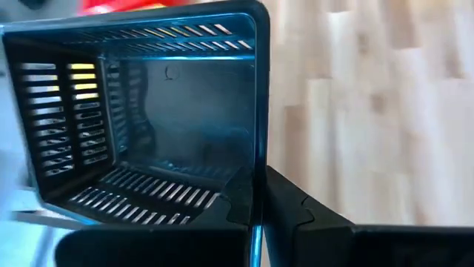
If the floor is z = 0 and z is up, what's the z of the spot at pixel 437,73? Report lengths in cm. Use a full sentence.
Relative to the floor, the height of the spot at pixel 437,73 is 0.0 cm.
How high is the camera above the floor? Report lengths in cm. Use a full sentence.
The lens's height over the floor is 39.3 cm.
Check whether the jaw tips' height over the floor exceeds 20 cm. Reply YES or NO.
YES.
